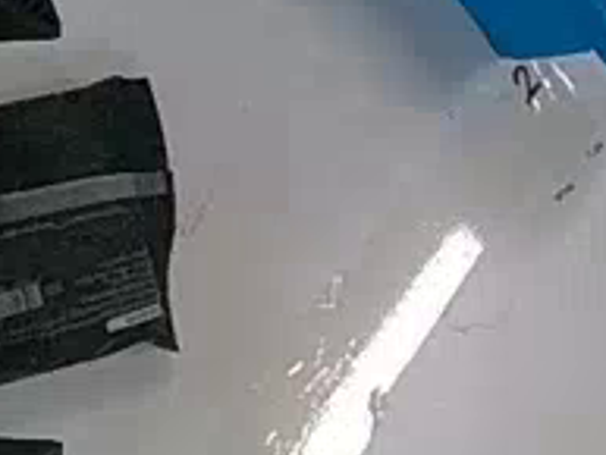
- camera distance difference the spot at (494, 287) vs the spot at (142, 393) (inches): 3.2
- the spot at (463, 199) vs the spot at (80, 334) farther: spot at (463, 199)
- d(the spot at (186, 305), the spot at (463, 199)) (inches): 5.4
